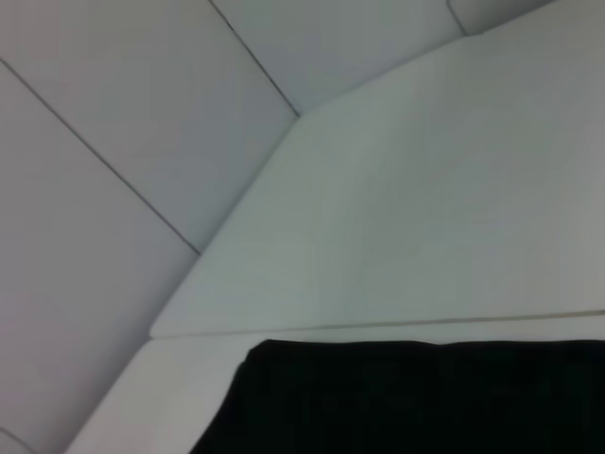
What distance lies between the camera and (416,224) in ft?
2.084

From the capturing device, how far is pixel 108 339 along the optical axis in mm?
922

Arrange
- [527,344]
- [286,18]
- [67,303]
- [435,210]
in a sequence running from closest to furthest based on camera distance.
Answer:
[527,344] < [435,210] < [67,303] < [286,18]

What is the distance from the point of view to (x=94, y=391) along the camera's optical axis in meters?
0.905

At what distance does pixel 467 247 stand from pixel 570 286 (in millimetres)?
123

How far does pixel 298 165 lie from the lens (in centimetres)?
101.6

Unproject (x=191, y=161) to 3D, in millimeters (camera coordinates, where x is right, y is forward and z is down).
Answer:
(-212, 1038, -122)

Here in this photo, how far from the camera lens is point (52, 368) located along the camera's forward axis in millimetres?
870

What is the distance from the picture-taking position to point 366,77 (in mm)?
1065

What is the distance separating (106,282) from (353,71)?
575 mm

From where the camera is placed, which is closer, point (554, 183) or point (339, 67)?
point (554, 183)

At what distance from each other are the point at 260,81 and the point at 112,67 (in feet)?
1.002

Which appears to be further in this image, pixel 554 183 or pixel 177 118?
pixel 177 118

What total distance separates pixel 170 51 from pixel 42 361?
560 mm

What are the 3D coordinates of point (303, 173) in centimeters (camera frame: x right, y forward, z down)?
(-0.8, 96.9, -9.3)

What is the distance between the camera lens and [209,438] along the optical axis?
59.9 cm

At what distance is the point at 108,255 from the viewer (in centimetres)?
93.0
